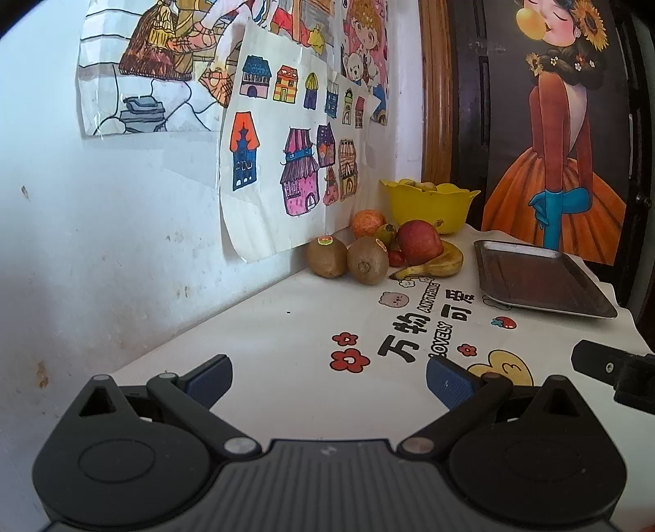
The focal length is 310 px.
does the spot at (506, 68) exceed 50 centimeters in distance from the camera yep
Depth comparison between the yellow bowl at (428, 205) and the red apple at (418, 242): which is farther? the yellow bowl
Are the camera and the banana at (438, 264) separated by more than 60 centimeters? nope
farther from camera: the orange fruit at (367, 223) than the wall at (102, 229)? yep
I'd like the distance from the camera to the empty metal tray at (536, 278). 39.8 centimeters
Please give distance of the empty metal tray at (536, 278) from the red apple at (418, 242). 21.0 centimeters
